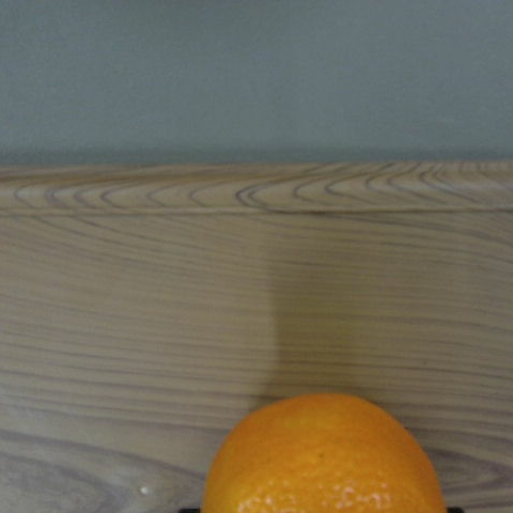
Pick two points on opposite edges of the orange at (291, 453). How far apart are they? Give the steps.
Actual span: about 6.0 cm
Opposite edges: (217, 453), (424, 453)
Span in the image = 424 - 217 = 207 px
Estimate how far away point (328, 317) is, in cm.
16.0
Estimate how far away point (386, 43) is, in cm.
15.7
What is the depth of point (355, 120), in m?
0.161
